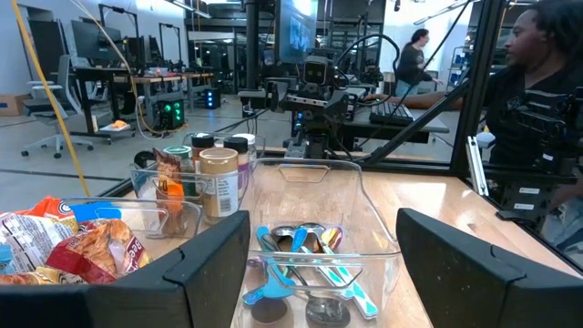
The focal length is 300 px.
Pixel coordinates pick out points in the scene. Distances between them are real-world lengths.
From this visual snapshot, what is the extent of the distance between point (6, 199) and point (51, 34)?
2442 mm

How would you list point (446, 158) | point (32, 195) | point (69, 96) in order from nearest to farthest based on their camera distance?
point (446, 158) < point (32, 195) < point (69, 96)

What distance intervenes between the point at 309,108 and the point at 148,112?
4.29 metres

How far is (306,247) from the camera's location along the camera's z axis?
38.8cm

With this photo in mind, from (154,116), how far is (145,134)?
36.5 centimetres

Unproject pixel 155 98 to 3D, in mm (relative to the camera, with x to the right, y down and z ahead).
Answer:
(-2039, -1005, 4317)

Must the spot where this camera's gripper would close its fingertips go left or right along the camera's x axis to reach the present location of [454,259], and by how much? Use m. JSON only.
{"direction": "right", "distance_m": 0.030}

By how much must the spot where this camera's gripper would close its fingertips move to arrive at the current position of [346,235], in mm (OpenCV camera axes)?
(70, 85, 340)

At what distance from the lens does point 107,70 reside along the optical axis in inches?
140.69

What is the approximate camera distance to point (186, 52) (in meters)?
4.78

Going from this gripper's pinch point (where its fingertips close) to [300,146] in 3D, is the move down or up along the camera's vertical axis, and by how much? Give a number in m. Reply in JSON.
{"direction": "up", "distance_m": 0.076}

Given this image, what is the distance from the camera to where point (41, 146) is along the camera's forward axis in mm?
3391

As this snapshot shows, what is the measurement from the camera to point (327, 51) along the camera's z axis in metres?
0.67

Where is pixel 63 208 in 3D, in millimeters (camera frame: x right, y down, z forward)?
(-222, 39, 281)

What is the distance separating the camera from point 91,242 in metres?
0.22

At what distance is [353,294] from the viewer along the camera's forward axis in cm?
30.6

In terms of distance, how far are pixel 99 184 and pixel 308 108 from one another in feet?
8.61

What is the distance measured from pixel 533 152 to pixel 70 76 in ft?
14.06

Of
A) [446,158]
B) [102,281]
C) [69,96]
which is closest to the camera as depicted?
[102,281]

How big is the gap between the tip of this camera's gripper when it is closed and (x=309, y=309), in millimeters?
223

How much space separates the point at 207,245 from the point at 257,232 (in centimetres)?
36.0

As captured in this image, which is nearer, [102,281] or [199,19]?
[102,281]

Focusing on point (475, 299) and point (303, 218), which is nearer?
point (475, 299)

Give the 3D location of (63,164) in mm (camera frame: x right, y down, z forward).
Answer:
(-2306, -27, 2918)

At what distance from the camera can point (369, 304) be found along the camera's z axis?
29.9 centimetres

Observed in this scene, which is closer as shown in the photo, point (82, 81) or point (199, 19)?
point (82, 81)

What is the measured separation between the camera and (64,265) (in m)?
0.20
